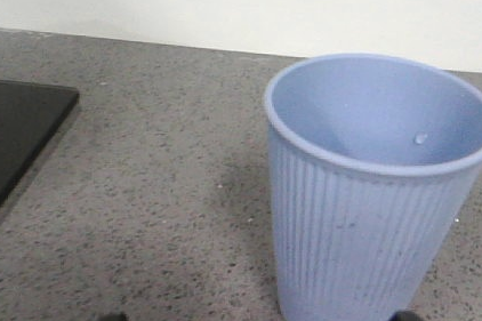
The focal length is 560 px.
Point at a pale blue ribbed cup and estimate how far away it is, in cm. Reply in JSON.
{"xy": [382, 139], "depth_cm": 23.8}
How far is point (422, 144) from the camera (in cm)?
22.6
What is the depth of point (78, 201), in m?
0.31
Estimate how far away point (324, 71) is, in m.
0.23
